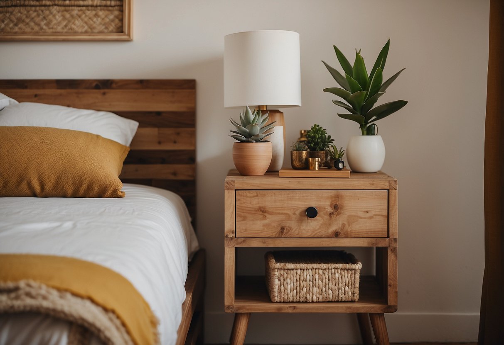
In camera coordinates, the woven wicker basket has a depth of 1.59 metres.
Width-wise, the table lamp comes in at 0.23 metres.
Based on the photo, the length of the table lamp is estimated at 0.42 metres.
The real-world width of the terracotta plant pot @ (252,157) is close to 0.11 metres.
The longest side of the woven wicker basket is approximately 0.27 metres.
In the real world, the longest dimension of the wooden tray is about 0.20 metres.
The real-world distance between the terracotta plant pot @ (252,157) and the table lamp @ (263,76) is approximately 0.25 metres.
